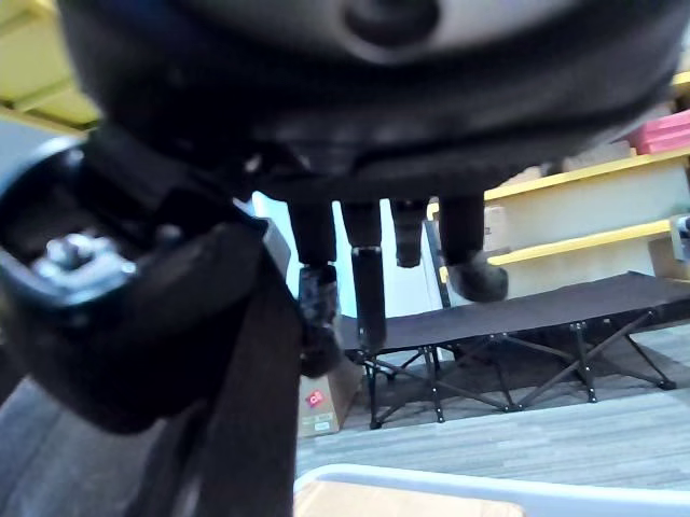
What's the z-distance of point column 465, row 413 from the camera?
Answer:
Approximately 1.49 metres.
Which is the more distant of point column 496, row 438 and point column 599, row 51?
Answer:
Point column 496, row 438.
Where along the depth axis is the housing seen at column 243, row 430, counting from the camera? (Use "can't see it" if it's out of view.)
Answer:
Approximately 0.07 metres.
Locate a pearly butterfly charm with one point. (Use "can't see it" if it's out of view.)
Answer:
can't see it
